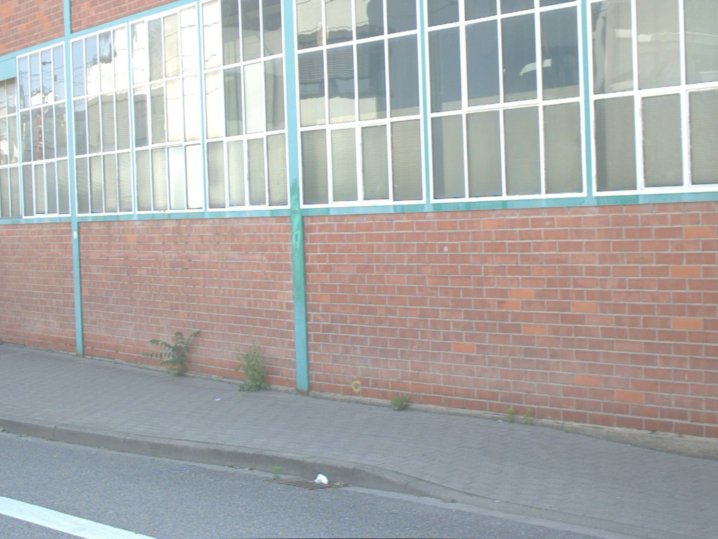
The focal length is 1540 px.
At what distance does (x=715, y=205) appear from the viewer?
9.56 meters

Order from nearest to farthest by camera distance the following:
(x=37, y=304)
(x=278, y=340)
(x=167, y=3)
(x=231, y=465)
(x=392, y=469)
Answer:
(x=392, y=469) → (x=231, y=465) → (x=278, y=340) → (x=167, y=3) → (x=37, y=304)

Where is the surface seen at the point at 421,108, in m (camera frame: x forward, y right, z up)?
(12.79, 0.52, 1.33)

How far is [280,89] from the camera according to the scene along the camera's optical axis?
1357 centimetres

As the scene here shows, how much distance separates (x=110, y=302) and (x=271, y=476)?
6.85 metres

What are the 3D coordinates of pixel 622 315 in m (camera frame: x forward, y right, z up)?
(10.21, 1.74, -0.31)

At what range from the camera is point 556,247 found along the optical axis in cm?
1068

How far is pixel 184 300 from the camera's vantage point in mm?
15090

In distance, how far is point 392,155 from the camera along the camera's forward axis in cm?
1318

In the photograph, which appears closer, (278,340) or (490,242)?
(490,242)

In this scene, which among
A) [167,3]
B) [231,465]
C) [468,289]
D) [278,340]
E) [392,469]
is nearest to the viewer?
[392,469]

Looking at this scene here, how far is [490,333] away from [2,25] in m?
10.4

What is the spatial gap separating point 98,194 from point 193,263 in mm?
2279

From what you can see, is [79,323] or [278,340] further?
[79,323]

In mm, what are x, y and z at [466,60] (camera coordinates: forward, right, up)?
(12091, 844, 1630)

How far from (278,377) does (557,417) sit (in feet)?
11.3

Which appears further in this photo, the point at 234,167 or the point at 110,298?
the point at 110,298

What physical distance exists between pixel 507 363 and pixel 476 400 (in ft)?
1.47

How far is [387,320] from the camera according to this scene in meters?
12.2

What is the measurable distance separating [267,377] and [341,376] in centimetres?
108

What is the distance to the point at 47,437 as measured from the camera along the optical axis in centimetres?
1251

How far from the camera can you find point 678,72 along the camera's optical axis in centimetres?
1010

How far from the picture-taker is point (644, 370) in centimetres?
1010
